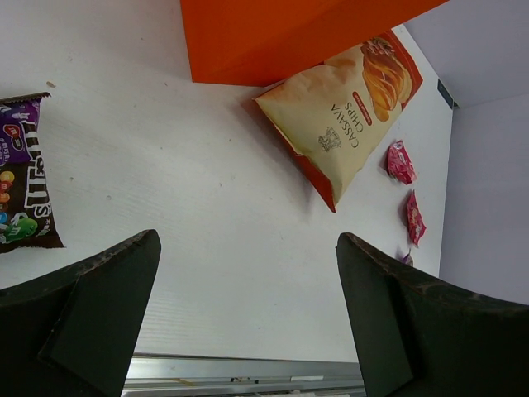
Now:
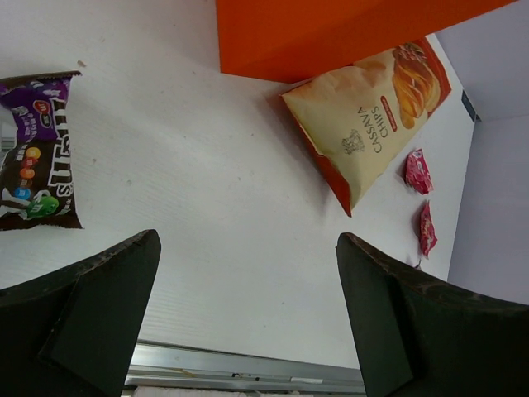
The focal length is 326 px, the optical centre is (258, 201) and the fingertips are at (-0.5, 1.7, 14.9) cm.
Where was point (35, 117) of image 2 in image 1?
[7, 141]
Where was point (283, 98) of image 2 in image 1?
[257, 101]
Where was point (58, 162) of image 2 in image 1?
[33, 184]
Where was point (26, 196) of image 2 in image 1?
[3, 220]
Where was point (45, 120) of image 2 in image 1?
[16, 143]
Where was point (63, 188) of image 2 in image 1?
[40, 208]
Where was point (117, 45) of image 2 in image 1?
[86, 64]
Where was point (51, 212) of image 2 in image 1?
[31, 234]
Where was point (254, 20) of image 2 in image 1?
[220, 28]
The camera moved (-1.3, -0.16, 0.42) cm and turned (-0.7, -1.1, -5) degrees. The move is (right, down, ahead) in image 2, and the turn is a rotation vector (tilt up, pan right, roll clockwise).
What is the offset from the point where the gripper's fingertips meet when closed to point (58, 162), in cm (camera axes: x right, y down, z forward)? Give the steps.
In image 1: (33, 184)
Lens distortion: small
Corrected for the turn = (33, 184) rotated by (0.7, 1.1, 5) degrees = (44, 161)
Shift in x = 44 - 58 = -14 px
Pixels from centre = 44 - 258 = -214 px
Depth = (focal length · move right - pixels from centre · move ahead) / shift = (326 · (-1.3) - (-214) · 0.42) / (-14) = (-423.8 - (-89.88)) / (-14) = -333.92 / (-14) = 23.9 cm
Right of the camera ≈ -14.9 cm
Down from the camera ≈ -2.9 cm
Offset = (right, down, depth) - fingertips = (-14.9, -2.9, 23.9) - (-0.5, 1.7, 14.9) = (-14.4, -4.6, 9.0) cm
Is that point where the fingertips would close? no
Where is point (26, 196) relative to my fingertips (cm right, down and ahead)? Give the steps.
In image 1: (3, 220)
Lens distortion: small
Corrected for the turn = (3, 220) rotated by (0.7, 1.1, 5) degrees = (12, 194)
Shift in x = 12 - 26 = -14 px
Pixels from centre = 12 - 258 = -246 px
Depth = (focal length · move right - pixels from centre · move ahead) / shift = (326 · (-1.3) - (-246) · 0.42) / (-14) = (-423.8 - (-103.32)) / (-14) = -320.48 / (-14) = 22.9 cm
Right of the camera ≈ -16.5 cm
Down from the camera ≈ -0.4 cm
Offset = (right, down, depth) - fingertips = (-16.5, -0.4, 22.9) - (-0.5, 1.7, 14.9) = (-16.0, -2.1, 8.0) cm
Is that point where the fingertips would close? no
